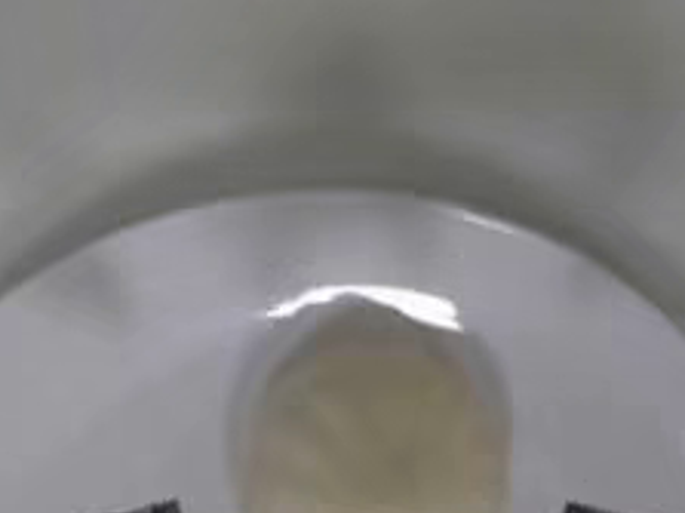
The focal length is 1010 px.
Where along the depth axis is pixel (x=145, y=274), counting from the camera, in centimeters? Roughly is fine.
28 cm
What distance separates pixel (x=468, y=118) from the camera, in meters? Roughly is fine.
0.31 m
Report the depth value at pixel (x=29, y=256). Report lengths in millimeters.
281 mm
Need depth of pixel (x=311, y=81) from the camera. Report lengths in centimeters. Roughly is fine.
30 cm
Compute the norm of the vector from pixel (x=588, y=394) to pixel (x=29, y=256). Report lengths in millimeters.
166 mm
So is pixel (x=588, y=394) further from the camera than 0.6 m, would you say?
No
